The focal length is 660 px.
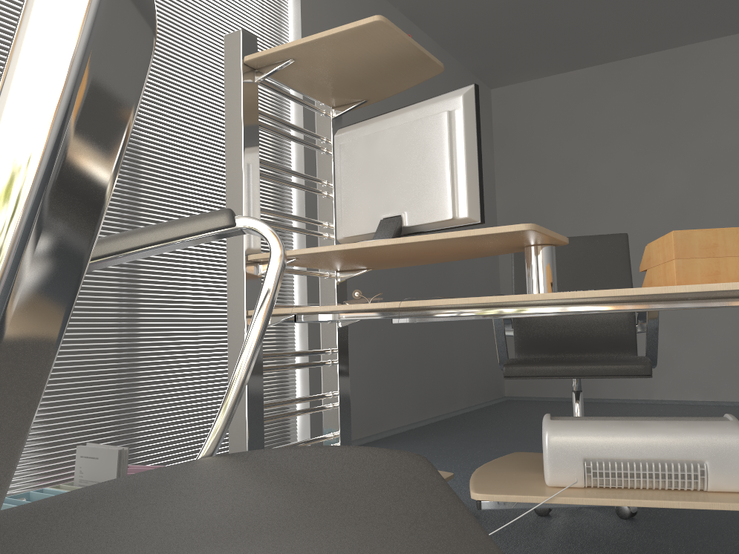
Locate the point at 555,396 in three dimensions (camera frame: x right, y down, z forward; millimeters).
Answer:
(1675, 1082, 5936)

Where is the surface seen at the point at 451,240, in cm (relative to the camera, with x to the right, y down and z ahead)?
(20, -9, 159)

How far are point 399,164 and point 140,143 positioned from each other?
1407 millimetres

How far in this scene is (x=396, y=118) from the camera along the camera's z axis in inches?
74.2

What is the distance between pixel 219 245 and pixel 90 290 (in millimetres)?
741

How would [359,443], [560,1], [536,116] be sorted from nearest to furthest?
[359,443] → [560,1] → [536,116]

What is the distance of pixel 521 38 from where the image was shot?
17.4 ft

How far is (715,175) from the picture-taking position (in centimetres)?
538

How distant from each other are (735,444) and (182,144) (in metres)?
2.45

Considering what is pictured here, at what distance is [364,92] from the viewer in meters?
2.20

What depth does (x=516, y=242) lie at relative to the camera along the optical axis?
1.66 meters

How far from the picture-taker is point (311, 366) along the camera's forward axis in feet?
7.15

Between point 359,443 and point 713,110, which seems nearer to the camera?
point 359,443

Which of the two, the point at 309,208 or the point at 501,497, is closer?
the point at 501,497

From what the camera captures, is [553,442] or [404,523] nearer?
[404,523]

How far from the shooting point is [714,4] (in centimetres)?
486

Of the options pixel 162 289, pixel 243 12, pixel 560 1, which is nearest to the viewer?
pixel 162 289

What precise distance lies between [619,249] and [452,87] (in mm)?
3216

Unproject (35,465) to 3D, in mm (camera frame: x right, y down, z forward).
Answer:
(-1153, 652, 2271)

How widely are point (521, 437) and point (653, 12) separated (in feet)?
11.0

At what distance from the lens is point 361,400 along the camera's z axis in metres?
3.99

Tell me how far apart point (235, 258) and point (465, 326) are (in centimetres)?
377

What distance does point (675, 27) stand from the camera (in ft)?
17.1
